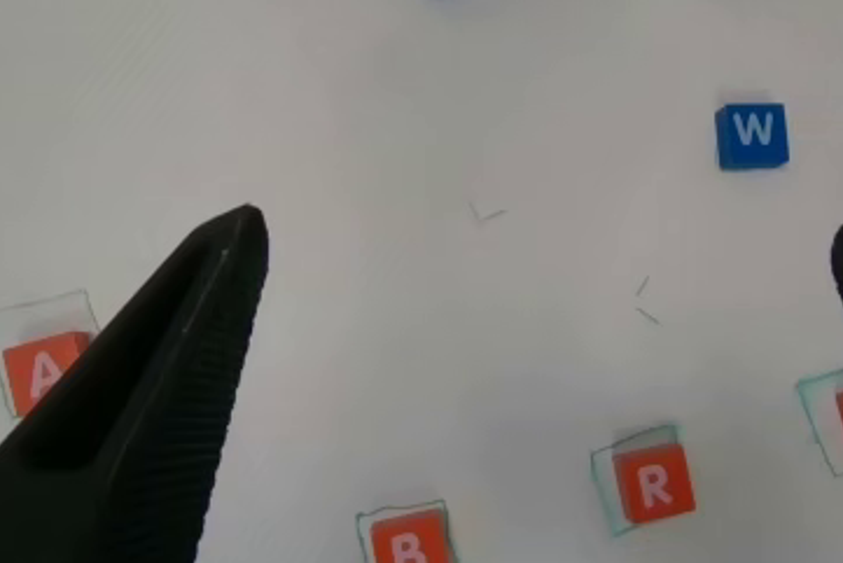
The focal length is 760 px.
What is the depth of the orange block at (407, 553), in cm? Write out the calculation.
Real size ≈ 3.0 cm
Endpoints: (376, 560), (447, 545)
Size in the image = sqrt((447 - 376)^2 + (560 - 545)^2) = 73 px
Distance = focal length * real size / size in the image = 760 * 3.0 / 73 = 31.2 cm
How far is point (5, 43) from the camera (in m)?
0.343
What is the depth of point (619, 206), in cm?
36.4
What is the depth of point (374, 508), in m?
0.334
